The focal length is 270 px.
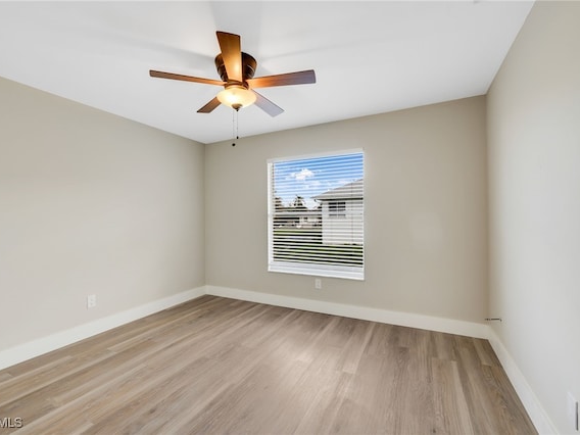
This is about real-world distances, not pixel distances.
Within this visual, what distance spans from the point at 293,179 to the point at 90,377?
3.05m

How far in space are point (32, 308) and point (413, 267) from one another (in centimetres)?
387

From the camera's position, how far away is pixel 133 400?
184 centimetres

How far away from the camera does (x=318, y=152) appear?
11.9 ft

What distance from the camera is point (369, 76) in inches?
94.3

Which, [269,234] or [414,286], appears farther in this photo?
[269,234]

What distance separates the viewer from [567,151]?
4.35 ft

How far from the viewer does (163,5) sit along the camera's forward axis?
1.54 m

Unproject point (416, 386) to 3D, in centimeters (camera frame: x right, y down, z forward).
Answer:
(93, 126, 204)

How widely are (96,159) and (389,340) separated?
371 centimetres

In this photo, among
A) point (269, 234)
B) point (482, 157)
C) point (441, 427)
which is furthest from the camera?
point (269, 234)

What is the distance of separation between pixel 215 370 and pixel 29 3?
9.11 ft

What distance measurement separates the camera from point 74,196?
2709 mm

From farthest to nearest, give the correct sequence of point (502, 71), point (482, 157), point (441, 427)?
point (482, 157) → point (502, 71) → point (441, 427)

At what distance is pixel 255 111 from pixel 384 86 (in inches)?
54.7

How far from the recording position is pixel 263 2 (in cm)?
155

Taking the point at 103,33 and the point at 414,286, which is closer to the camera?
the point at 103,33

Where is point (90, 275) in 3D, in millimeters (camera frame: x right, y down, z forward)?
(-2193, 633, 2849)

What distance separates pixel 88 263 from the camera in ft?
9.29

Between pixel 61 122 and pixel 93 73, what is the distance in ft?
2.62

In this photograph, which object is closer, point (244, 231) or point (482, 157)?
point (482, 157)

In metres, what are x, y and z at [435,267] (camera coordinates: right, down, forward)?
(1.59, 0.54, 3.02)

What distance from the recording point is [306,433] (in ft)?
5.19
